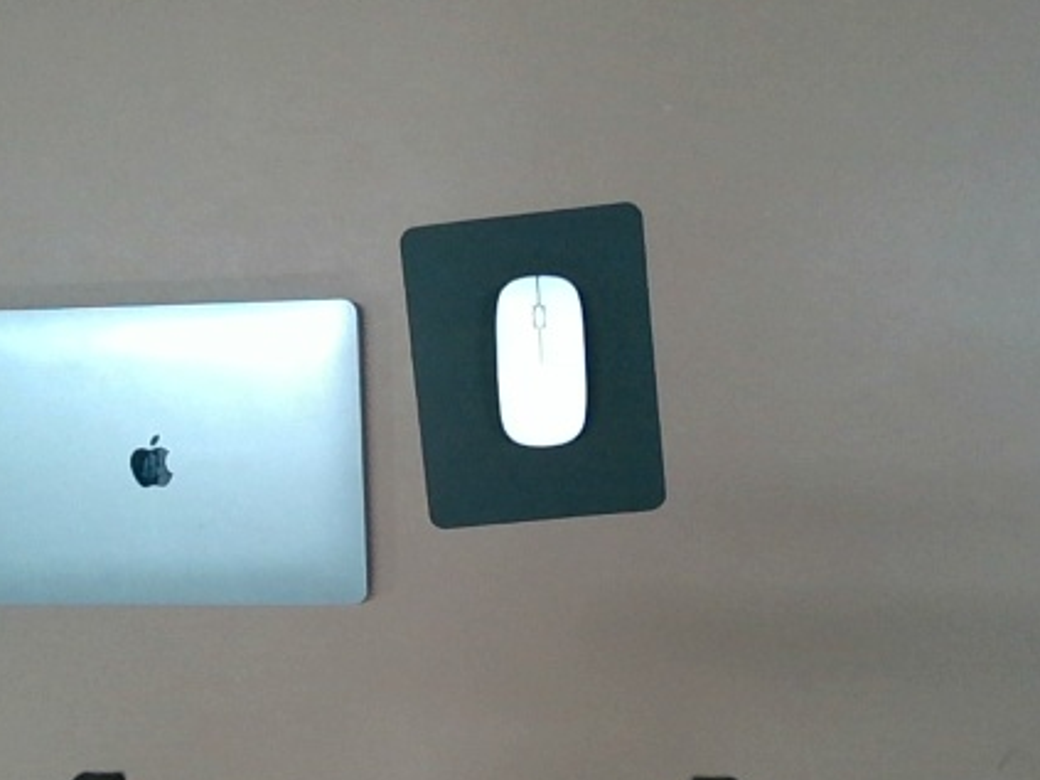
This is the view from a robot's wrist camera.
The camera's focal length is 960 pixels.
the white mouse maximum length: 113 mm
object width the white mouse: 57 mm
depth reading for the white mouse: 632 mm
